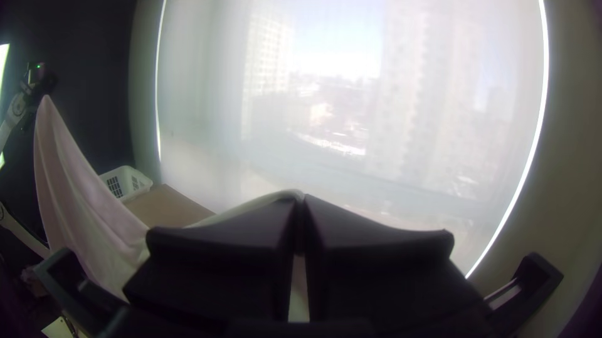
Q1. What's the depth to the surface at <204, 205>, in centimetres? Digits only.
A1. 113.1

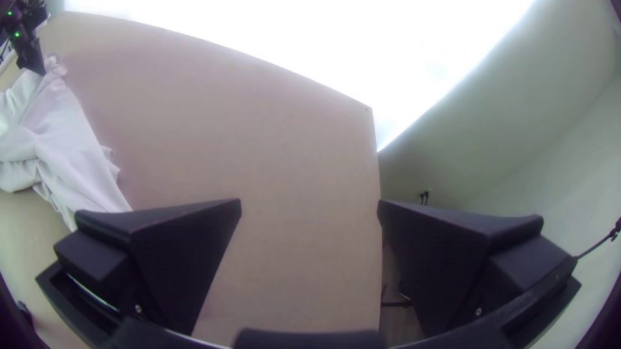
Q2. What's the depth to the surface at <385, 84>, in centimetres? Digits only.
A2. 74.2

